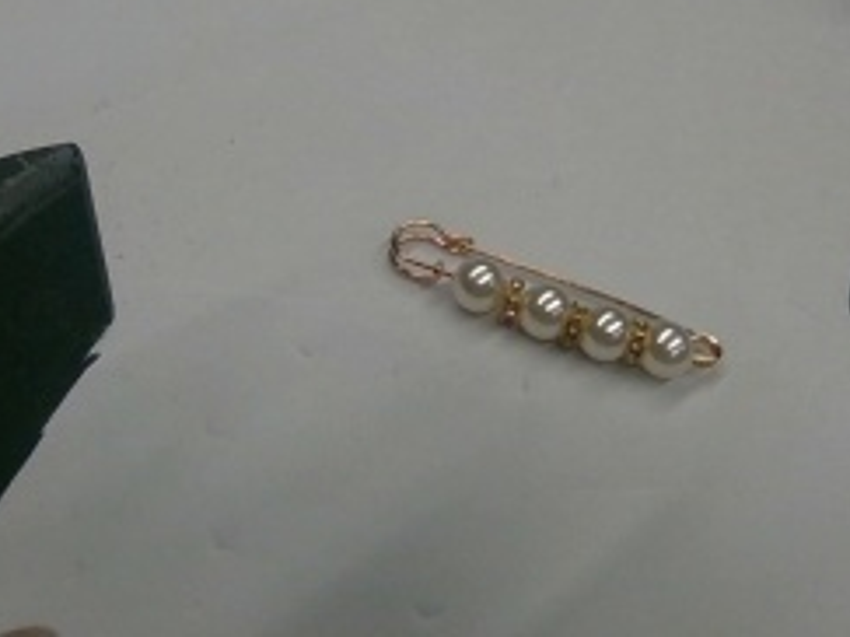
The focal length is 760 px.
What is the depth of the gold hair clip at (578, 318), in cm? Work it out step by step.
Physical size ≈ 7.2 cm
Edges: (389, 242), (697, 367)
Size in pixels = √((697 − 389)² + (367 − 242)²) = 332 px
Depth = focal length × physical size ÷ size in pixels = 760 × 7.2 ÷ 332 = 16.5 cm
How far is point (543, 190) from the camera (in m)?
0.196
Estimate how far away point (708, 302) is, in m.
0.175
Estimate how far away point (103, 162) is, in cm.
18.9
